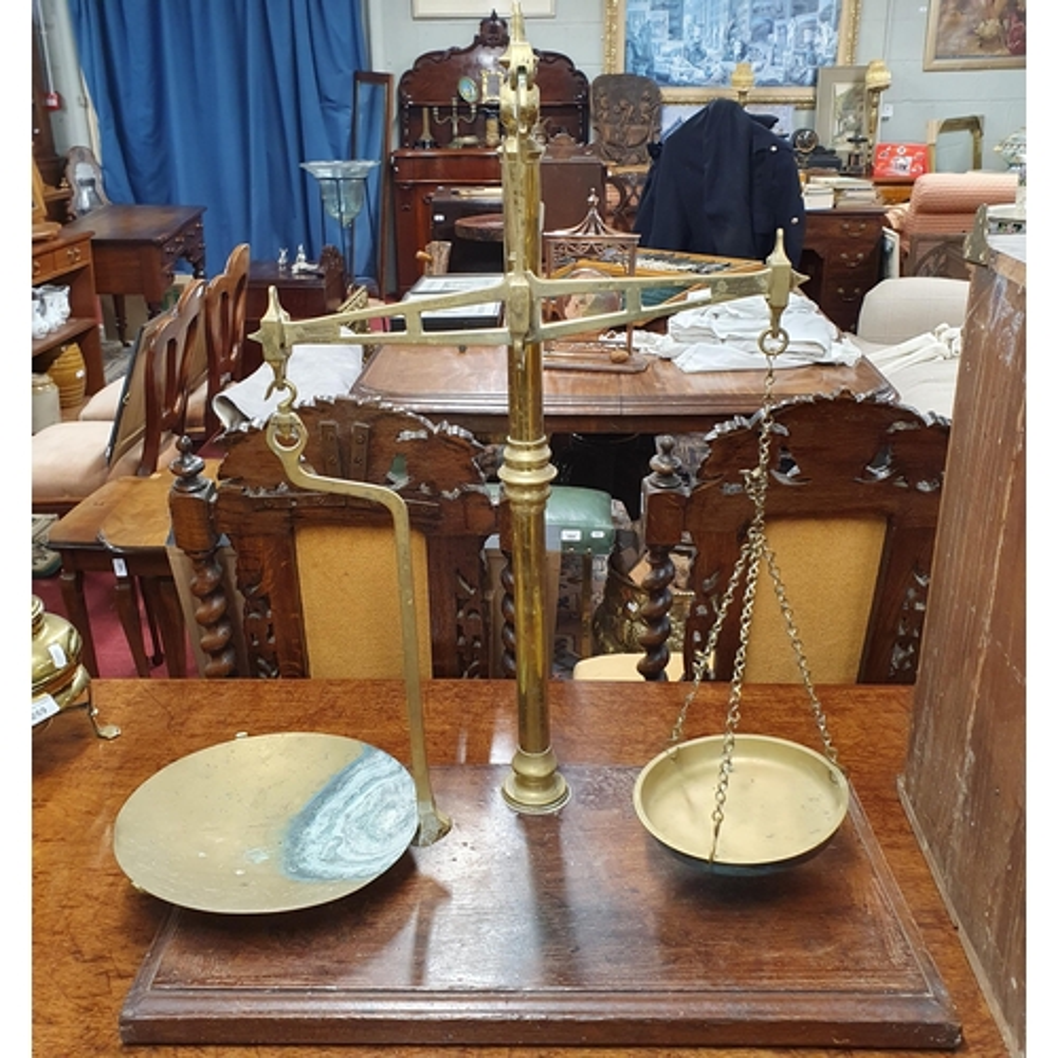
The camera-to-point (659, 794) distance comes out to 1204 millimeters.
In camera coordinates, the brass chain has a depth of 1174 millimeters.
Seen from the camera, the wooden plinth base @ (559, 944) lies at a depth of 1103 millimeters.
